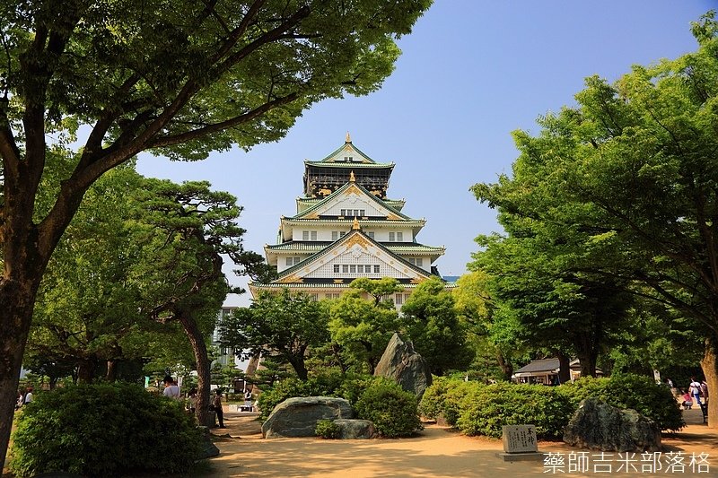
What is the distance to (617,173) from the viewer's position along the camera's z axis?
9.31 m

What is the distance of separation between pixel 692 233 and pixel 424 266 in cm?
3599

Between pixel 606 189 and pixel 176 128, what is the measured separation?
7.88m

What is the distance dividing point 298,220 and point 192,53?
131ft

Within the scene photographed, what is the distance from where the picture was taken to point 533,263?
1320cm

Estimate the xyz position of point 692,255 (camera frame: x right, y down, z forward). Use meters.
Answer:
(6.82, 0.33, 10.67)

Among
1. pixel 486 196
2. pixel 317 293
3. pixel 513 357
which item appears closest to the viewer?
pixel 486 196

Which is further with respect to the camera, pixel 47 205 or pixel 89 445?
pixel 47 205

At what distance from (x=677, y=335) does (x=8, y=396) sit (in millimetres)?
17703

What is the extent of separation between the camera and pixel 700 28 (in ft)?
33.0

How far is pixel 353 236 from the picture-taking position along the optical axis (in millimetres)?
41688

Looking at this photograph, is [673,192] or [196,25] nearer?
[196,25]

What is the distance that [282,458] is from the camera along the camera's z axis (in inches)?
395

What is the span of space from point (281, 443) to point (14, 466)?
20.0 feet

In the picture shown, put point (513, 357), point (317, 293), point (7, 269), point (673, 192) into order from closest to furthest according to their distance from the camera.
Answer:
point (7, 269) < point (673, 192) < point (513, 357) < point (317, 293)

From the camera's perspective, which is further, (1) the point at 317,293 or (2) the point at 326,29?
(1) the point at 317,293

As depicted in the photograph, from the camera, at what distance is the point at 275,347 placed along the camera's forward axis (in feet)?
69.4

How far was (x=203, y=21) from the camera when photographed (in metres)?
7.23

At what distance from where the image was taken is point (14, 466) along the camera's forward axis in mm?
7422

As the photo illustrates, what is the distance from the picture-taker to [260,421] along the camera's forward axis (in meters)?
17.6

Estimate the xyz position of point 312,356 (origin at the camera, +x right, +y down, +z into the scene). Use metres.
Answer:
(-2.35, 5.97, 26.47)

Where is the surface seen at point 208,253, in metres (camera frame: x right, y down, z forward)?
(-4.49, 0.43, 15.57)

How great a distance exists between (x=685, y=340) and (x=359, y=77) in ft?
46.4
